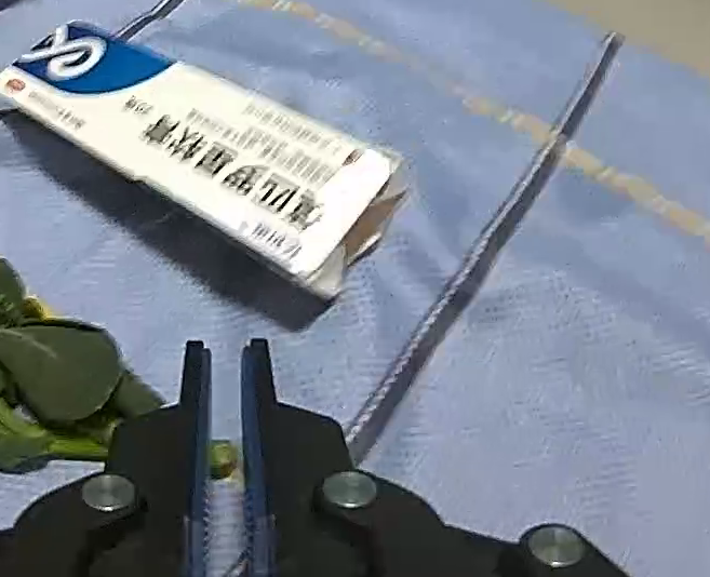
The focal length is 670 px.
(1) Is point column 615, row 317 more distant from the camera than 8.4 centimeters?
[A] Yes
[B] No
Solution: A
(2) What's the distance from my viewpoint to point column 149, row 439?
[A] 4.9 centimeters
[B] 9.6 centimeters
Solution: B
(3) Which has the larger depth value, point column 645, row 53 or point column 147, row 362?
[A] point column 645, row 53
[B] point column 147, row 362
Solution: A
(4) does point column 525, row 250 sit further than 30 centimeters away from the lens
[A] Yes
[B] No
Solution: B
